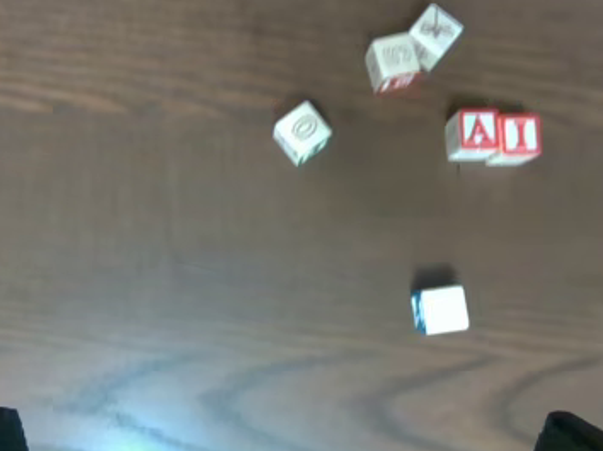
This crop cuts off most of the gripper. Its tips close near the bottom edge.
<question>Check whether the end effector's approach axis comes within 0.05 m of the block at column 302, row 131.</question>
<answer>yes</answer>
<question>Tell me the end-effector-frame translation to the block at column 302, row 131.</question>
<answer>right by 0.020 m / down by 0.031 m / forward by 0.321 m</answer>
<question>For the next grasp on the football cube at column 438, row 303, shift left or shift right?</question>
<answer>right</answer>
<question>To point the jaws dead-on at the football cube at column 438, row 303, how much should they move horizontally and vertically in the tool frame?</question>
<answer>right by 0.115 m / down by 0.137 m</answer>
